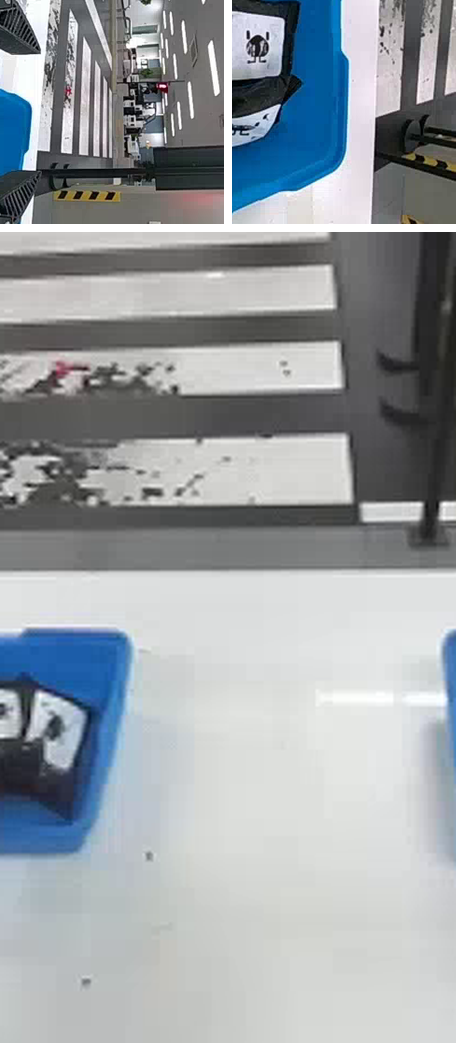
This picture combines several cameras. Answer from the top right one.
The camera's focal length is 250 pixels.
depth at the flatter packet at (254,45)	0.2 meters.
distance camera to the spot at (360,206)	0.5 meters.
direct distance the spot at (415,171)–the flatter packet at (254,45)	2.4 meters.
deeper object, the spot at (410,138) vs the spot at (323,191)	The spot at (410,138).
